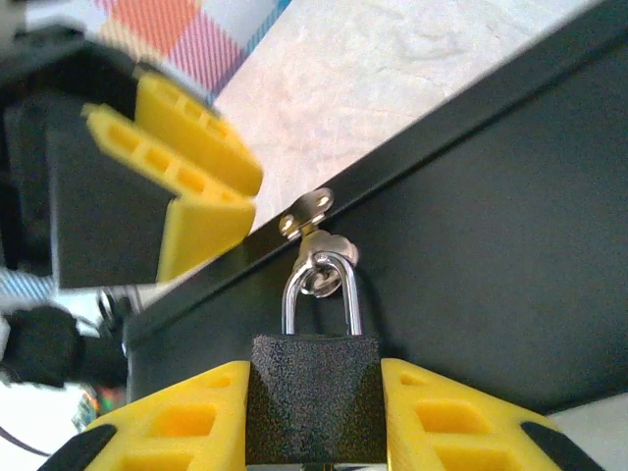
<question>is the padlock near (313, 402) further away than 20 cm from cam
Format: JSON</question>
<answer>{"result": false}</answer>
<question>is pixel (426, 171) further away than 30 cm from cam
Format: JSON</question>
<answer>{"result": false}</answer>
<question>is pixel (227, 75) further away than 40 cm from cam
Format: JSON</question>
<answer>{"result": true}</answer>
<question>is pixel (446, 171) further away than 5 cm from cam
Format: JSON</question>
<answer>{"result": true}</answer>
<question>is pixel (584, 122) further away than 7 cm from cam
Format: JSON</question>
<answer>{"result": true}</answer>
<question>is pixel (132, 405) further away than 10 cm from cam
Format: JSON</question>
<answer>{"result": false}</answer>
